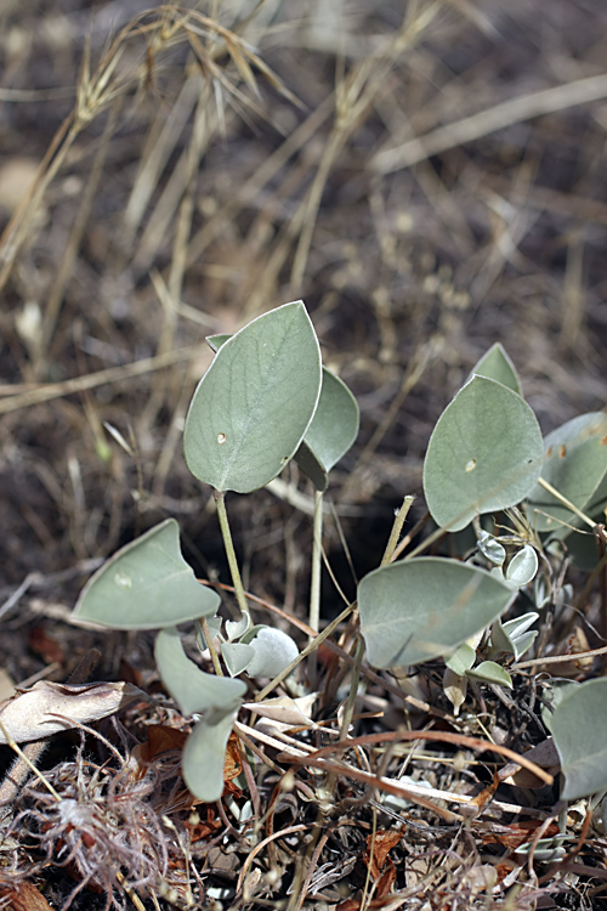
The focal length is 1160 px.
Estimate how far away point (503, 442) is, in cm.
22.8
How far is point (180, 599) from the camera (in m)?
0.201
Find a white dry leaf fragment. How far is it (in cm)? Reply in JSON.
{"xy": [284, 712], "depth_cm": 23.2}
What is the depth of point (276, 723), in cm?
23.6
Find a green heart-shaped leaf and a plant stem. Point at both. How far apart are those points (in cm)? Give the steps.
Green heart-shaped leaf: pixel (254, 401), depth: about 22.2 cm
Plant stem: pixel (315, 578), depth: about 25.5 cm
Offset in the image plane: about 3.9 cm
Depth offset = 25.5 - 22.2 = 3.3 cm
Straight-line distance = sqrt(offset in the image plane^2 + depth offset^2) = sqrt(3.9^2 + 3.3^2) = 5.1 cm
